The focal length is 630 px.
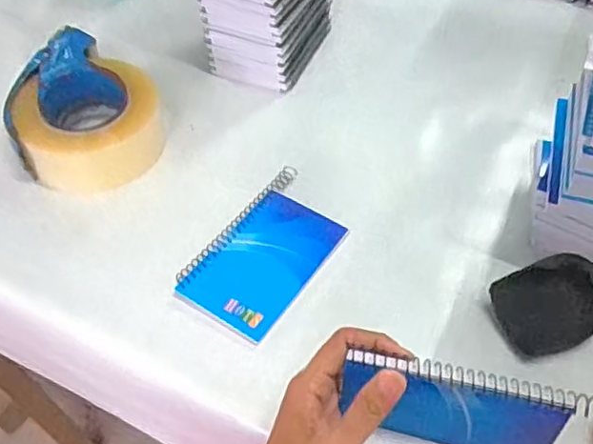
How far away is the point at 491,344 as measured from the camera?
1.523 feet

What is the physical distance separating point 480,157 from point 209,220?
259mm

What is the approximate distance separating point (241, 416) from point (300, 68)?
36.8 centimetres

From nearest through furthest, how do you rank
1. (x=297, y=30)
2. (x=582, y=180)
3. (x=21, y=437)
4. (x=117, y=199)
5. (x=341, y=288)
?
(x=582, y=180)
(x=341, y=288)
(x=117, y=199)
(x=297, y=30)
(x=21, y=437)

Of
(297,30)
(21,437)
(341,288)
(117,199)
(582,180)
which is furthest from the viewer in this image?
(21,437)

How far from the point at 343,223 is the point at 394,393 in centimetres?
20.5

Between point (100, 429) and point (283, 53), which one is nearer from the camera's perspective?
point (283, 53)

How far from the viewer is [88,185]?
1.829 ft

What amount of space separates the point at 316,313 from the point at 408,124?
0.772 ft

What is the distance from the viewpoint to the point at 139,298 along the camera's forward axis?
0.484 metres

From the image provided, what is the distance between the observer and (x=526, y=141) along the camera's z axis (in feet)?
1.947

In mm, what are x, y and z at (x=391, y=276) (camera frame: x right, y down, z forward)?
(76, 44, 500)

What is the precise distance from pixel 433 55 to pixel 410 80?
5.6 cm

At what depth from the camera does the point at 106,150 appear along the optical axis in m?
0.553

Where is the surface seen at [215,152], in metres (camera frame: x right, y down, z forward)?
(-0.074, -0.064, 0.580)

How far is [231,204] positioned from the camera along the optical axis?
53.8 centimetres

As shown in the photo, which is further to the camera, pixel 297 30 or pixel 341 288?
pixel 297 30

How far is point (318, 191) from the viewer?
0.552 metres

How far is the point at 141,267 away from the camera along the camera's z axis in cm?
49.9

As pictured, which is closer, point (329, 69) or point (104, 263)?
point (104, 263)

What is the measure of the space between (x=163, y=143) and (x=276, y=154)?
10.6 cm

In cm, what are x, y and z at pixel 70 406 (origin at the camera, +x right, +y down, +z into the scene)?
(-41.2, 33.6, 114.5)

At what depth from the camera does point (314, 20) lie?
65.2 cm
